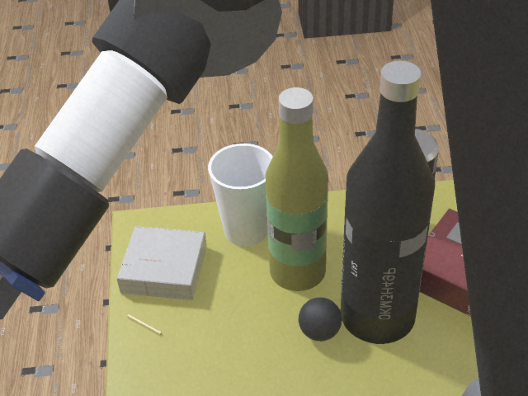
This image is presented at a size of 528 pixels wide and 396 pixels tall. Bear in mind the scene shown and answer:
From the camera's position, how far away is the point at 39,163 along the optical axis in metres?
0.463

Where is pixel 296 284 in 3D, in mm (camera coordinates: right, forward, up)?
(34, 884, -89)

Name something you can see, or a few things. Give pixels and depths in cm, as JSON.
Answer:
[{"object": "cup", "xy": [245, 200], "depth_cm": 87.7}, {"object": "box", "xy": [162, 263], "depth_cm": 89.2}]

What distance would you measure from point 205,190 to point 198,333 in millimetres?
1185

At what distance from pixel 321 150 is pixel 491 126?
1.754m

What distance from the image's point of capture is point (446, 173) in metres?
2.044

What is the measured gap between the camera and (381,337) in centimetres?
83.3

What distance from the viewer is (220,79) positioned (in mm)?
2337

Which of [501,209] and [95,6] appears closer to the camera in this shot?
[501,209]

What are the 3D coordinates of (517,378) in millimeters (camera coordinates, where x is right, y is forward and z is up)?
(150, 507, -107)

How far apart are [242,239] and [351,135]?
126.5 centimetres

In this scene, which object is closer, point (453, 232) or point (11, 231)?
point (11, 231)

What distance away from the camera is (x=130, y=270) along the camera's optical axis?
887 mm

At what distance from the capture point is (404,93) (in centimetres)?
65.2

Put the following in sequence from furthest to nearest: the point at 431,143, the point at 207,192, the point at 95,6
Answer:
the point at 95,6
the point at 207,192
the point at 431,143

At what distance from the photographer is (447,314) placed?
86.4 centimetres

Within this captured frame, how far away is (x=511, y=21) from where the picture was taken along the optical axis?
0.325 meters

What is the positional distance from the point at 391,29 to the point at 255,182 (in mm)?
1657
